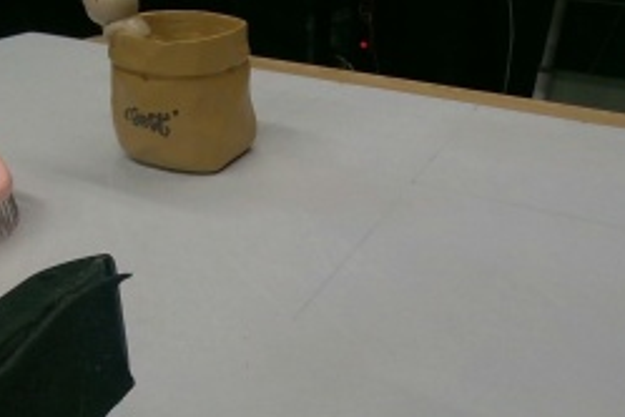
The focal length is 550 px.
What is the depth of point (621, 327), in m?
0.217
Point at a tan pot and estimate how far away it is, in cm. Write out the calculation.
Position in the image: (181, 91)
Edge pixels: (110, 96), (250, 87)
Span in pixels = sqrt((250 - 110)^2 + (96 - 87)^2) = 140 px
Real span: about 7.9 cm
Depth = focal length * real span / span in pixels = 550 * 7.9 / 140 = 31.0 cm
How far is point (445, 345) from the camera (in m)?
0.208
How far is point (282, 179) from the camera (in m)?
0.319
